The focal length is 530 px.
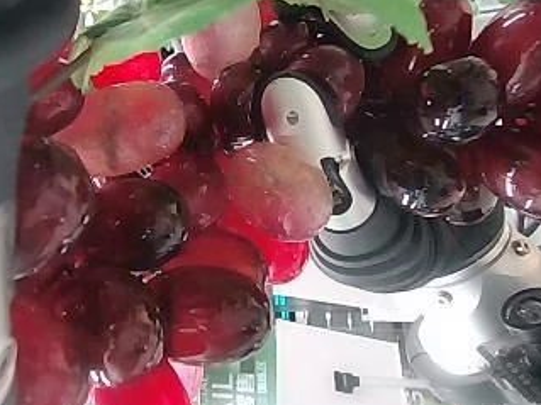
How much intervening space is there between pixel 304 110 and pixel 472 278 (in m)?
0.140

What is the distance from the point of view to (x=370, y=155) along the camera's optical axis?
18.0cm

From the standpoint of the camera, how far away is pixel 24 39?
0.054 m

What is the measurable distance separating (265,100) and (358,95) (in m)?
0.033

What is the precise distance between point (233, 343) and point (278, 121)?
63 millimetres

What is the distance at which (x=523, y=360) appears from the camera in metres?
0.265

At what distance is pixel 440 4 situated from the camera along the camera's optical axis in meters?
0.171

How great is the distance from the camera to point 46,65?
0.337ft

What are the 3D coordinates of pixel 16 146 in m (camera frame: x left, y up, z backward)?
(0.032, 0.007, -0.064)

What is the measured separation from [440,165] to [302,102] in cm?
5.0

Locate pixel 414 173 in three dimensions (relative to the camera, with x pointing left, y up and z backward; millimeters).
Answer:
(-41, 9, -175)

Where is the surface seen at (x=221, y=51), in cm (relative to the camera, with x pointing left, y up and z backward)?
(1.4, 4.4, -15.5)

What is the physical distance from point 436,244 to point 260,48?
0.111 metres

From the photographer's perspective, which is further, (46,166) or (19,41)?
(46,166)

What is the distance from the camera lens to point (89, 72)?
0.113 m

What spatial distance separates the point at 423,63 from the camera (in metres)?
0.175

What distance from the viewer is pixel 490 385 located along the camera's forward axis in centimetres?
27.4

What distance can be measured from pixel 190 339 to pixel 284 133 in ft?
0.210

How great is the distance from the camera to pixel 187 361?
0.384ft
